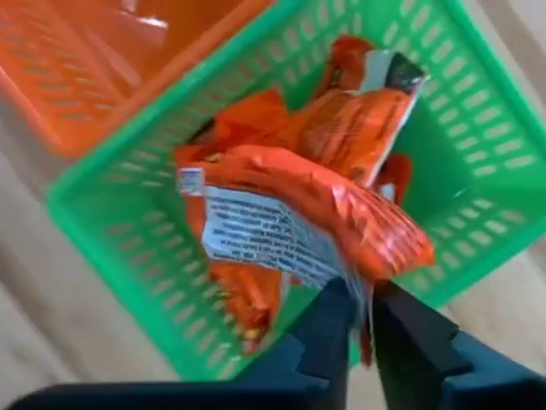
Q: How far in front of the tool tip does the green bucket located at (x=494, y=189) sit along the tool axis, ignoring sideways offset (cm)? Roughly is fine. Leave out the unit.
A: 7
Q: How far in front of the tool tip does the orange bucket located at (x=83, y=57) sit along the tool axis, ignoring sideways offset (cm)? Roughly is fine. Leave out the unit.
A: 11
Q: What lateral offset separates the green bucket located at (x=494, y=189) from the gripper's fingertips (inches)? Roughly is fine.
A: 2 right
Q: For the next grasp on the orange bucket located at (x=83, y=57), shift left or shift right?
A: left
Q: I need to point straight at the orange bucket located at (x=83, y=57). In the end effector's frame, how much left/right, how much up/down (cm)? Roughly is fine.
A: 12 left, 6 up
